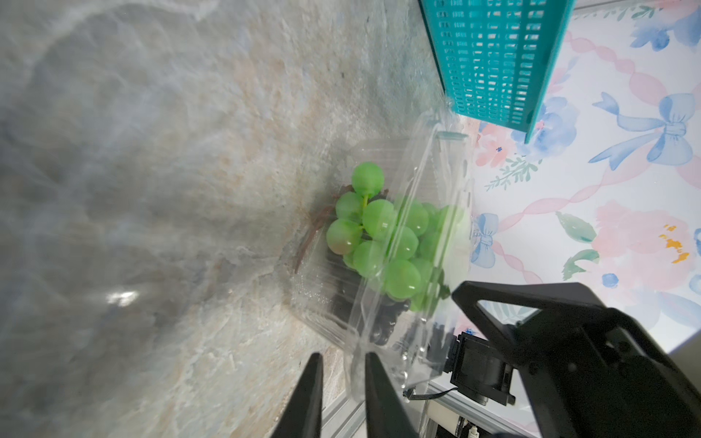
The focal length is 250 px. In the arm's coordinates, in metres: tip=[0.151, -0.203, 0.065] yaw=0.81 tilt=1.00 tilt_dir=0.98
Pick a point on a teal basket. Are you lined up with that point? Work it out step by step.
Teal basket: at (495, 40)
Where the gripper would land if it went straight down: (257, 312)
Error right in the image ~ 0.211 m
Error up in the image ~ 0.148 m
Image right, in the arm's axes = (cos(yaw), sin(yaw)) = (cos(0.81), sin(0.81)) = (0.689, 0.724)
Image up, in the arm's axes = (-sin(yaw), cos(yaw)) = (-0.724, 0.689)
Move = error right * image right + error up * image up = 0.211 * (0.689, 0.724) + 0.148 * (-0.724, 0.689) = (0.038, 0.255) m
New position = tip + move = (0.151, -0.203) + (0.038, 0.255) = (0.189, 0.052) m
Length of the move = sqrt(0.038**2 + 0.255**2) = 0.258 m
Lined up (within 0.02 m)? 0.258 >= 0.02, so no
